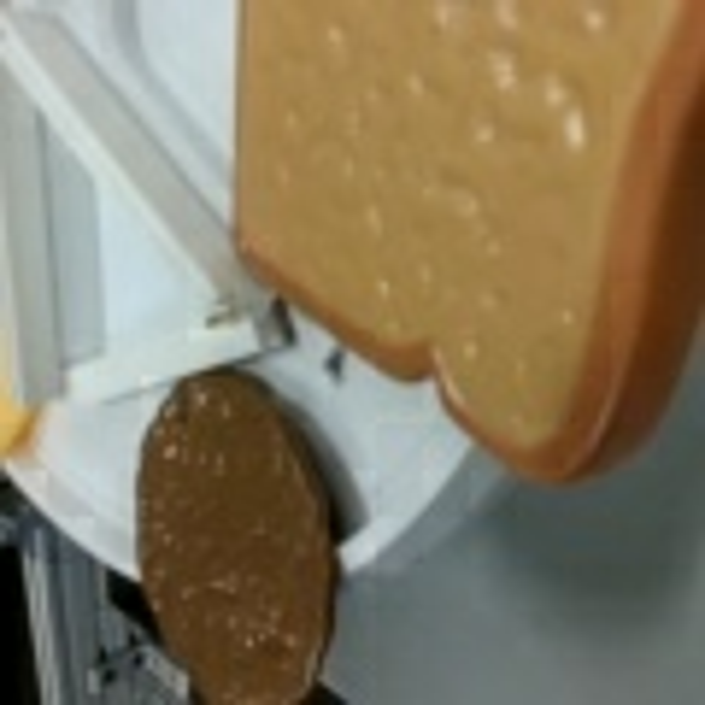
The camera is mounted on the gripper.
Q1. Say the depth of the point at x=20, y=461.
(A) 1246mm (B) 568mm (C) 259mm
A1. C

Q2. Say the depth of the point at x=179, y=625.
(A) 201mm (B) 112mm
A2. A

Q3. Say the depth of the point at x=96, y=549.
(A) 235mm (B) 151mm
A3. A

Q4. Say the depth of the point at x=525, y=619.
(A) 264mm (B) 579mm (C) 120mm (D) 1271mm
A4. A

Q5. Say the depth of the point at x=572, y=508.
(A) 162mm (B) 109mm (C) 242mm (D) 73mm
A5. C

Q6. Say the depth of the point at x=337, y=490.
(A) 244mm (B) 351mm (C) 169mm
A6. C

